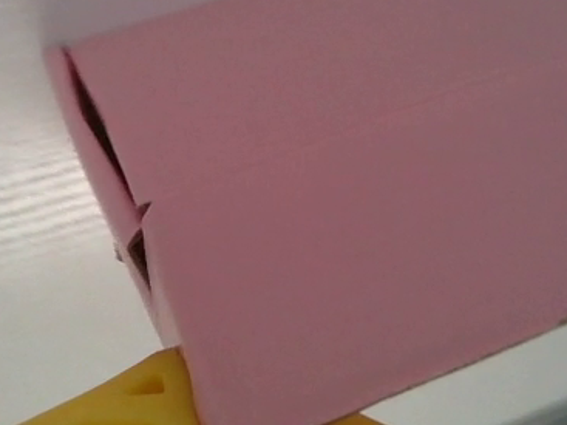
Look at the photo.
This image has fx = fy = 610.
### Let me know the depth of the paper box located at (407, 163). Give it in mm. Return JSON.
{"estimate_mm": 101}

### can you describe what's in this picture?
a pink cardboard box fills most of the view, with small gaps along the folded edges at its left end. it's over a pale, whitish surface, and yellow gripper parts show at the bottom edge.

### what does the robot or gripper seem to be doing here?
it seems to be grasping or handling a pink box.

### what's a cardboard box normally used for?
holding or packing things

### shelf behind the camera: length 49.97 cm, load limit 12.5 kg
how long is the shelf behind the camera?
the shelf behind the camera is 49.97 cm long.

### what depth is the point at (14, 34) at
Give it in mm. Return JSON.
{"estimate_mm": 158}

